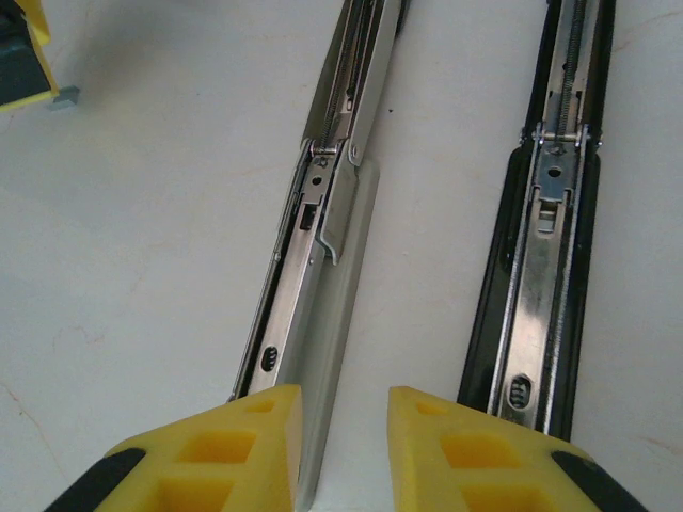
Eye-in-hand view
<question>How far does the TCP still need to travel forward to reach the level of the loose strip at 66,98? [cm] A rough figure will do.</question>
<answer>Something like 24 cm.</answer>
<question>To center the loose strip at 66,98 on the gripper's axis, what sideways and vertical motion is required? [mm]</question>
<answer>Move 197 mm to the left and 40 mm up.</answer>
